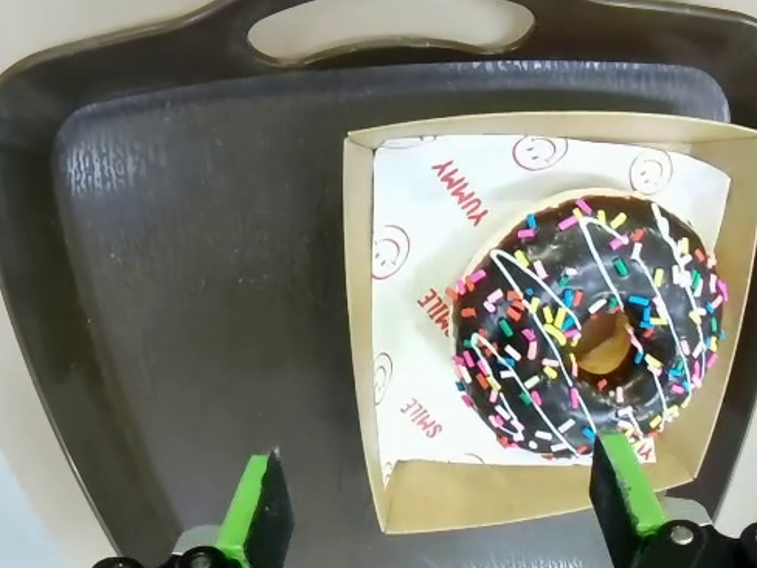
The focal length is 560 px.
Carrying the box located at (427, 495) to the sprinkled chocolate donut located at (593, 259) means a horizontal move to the right in the frame.
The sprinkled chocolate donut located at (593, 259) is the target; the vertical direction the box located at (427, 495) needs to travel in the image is up.
